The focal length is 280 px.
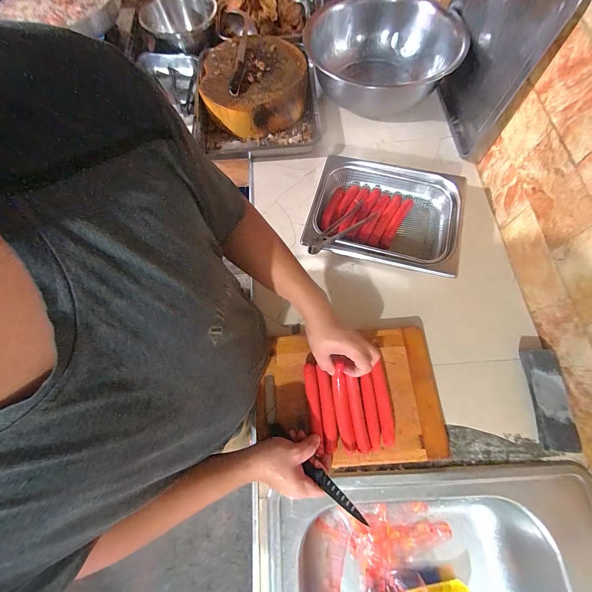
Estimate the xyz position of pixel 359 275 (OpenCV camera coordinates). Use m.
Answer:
(0.147, -0.048, 0.648)

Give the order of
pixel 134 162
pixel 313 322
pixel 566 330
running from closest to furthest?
1. pixel 134 162
2. pixel 313 322
3. pixel 566 330

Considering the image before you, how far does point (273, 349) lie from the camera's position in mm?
543

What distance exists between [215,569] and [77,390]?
1.42 metres

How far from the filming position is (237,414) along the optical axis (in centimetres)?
42.1

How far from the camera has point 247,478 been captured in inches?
16.09

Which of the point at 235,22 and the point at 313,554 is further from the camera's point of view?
the point at 235,22

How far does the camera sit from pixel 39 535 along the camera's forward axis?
0.620 ft

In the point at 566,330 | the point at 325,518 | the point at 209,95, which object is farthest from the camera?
the point at 209,95

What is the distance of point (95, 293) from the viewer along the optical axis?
0.17 meters

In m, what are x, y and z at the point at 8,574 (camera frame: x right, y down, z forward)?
(-0.200, 0.195, 0.194)

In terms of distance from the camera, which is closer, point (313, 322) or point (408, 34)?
point (313, 322)

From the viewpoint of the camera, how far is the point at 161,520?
360mm

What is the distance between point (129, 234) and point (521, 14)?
1.01 meters

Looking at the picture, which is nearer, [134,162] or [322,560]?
[134,162]

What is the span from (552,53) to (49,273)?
82.4cm

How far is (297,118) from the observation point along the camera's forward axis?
0.80 meters

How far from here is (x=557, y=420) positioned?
0.49 metres

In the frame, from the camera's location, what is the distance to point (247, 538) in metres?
1.15

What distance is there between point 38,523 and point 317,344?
13.66 inches

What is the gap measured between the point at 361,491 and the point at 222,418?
0.953ft

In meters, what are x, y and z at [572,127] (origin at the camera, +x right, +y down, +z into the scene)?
(0.465, -0.283, 0.467)

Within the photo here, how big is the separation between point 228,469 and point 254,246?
1.087 feet
